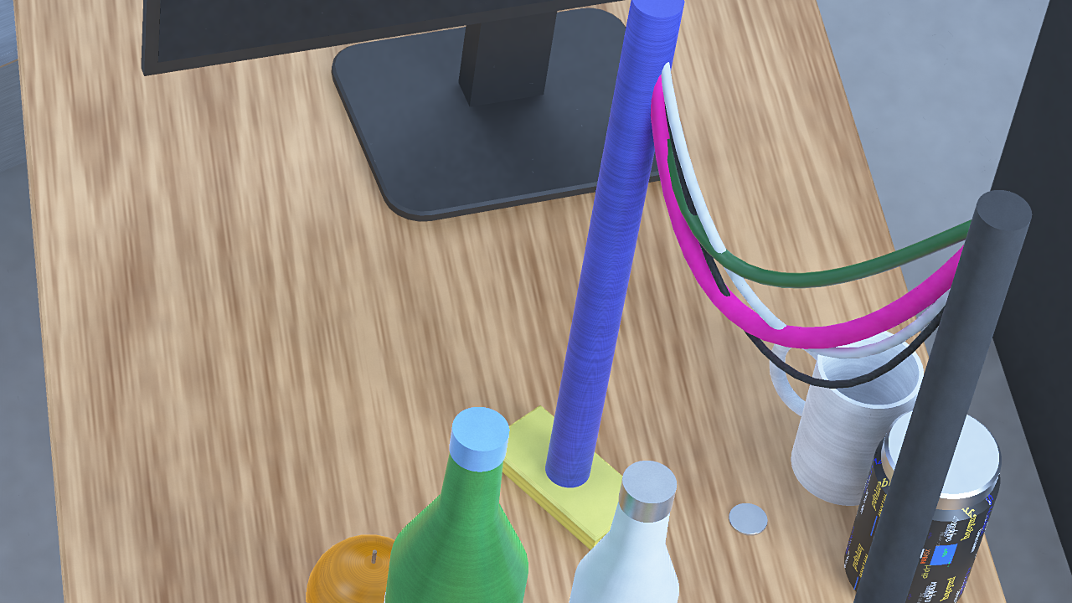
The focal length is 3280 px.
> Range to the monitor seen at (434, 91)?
7.5ft.
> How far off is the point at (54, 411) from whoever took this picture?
6.8ft.
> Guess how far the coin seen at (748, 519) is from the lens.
6.8ft.
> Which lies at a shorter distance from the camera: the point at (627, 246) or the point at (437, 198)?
The point at (627, 246).
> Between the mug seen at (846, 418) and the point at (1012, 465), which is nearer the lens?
The mug seen at (846, 418).
